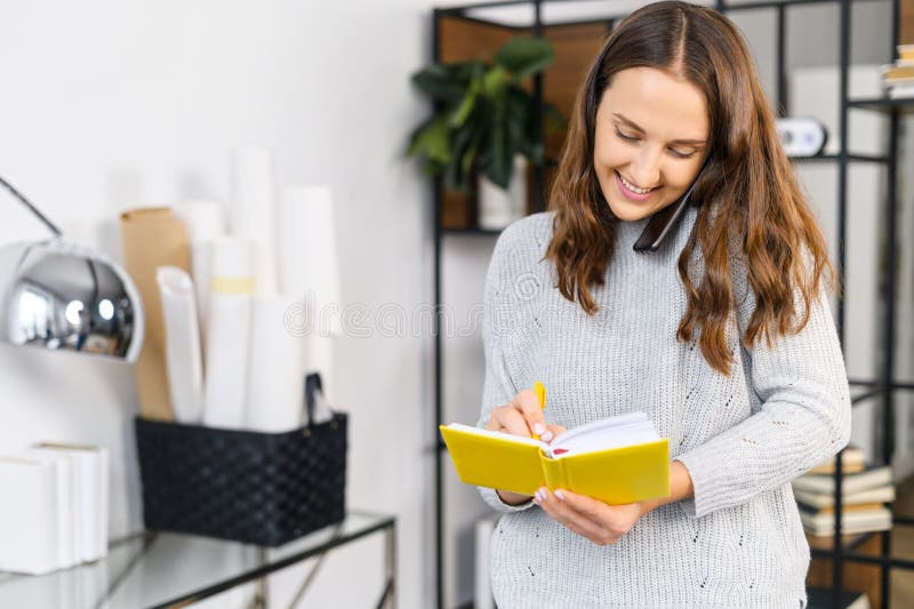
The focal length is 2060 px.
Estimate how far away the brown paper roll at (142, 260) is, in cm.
331.5
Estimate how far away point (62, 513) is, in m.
3.133
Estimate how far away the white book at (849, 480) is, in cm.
416.6
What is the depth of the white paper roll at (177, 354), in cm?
327.7
